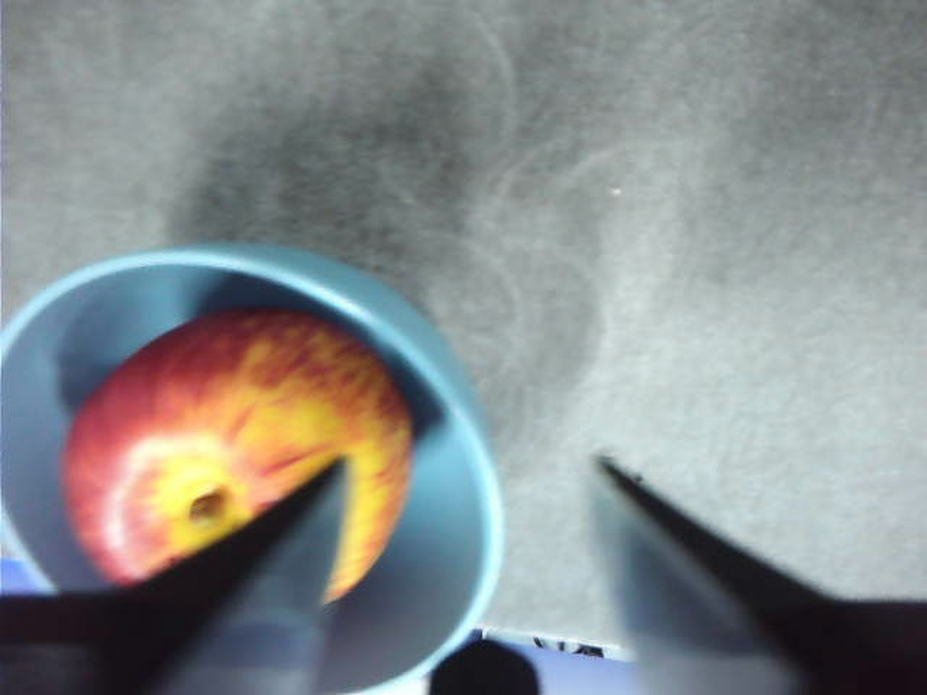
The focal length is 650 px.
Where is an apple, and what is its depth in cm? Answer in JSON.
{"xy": [236, 404], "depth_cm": 12.9}
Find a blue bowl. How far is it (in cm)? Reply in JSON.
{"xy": [413, 608], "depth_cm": 8.6}
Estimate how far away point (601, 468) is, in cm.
11.6
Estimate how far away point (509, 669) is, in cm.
21.1
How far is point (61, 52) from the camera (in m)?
0.166
